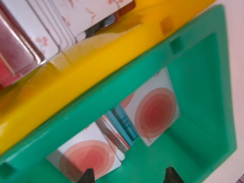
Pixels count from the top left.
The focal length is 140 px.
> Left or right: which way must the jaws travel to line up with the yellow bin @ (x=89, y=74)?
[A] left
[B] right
A
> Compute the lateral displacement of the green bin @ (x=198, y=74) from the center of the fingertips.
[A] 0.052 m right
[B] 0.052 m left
A
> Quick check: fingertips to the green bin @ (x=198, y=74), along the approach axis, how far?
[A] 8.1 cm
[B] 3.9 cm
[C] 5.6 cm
B
